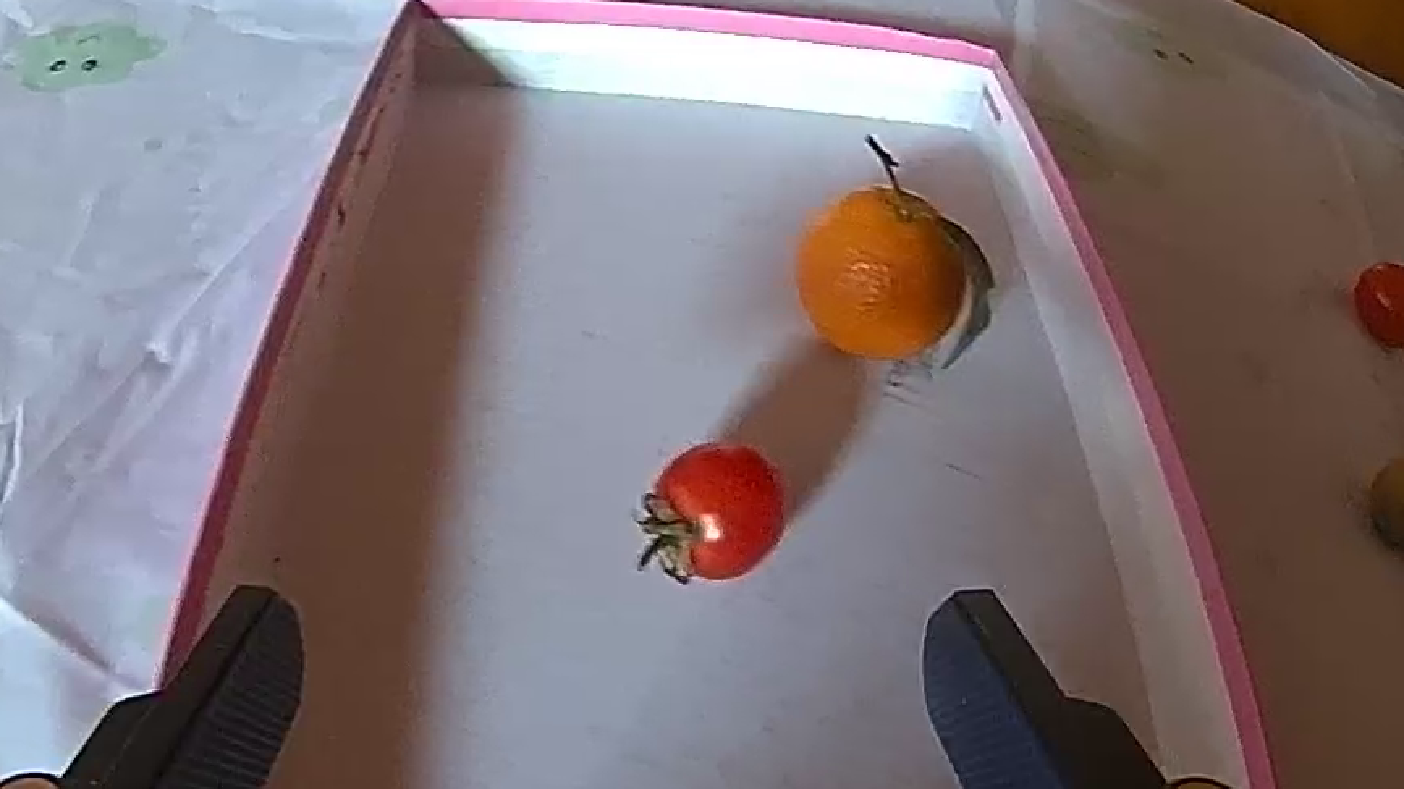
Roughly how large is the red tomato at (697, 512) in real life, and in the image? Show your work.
True span ≈ 2.6 cm
Endpoints: (642, 512), (783, 512)
Span in pixels = 783 − 642 = 141 px
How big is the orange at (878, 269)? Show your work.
True span ≈ 4.0 cm
Endpoints: (820, 211), (943, 335)
Span in pixels = √((943 − 820)² + (335 − 211)²) = 175 px
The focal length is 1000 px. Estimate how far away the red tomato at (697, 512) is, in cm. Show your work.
Depth = focal length × true span ÷ span in pixels = 1000 × 2.6 ÷ 141 = 18.4 cm
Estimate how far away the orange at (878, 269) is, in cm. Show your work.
Depth = focal length × true span ÷ span in pixels = 1000 × 4.0 ÷ 175 = 22.9 cm
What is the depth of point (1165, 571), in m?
0.177
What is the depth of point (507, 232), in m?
0.256
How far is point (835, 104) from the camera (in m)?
0.302
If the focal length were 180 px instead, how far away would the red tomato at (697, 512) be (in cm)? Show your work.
Depth = focal length × true span ÷ span in pixels = 180 × 2.6 ÷ 141 = 3.3 cm
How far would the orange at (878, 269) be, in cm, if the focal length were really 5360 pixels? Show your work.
Depth = focal length × true span ÷ span in pixels = 5360 × 4.0 ÷ 175 = 122.5 cm
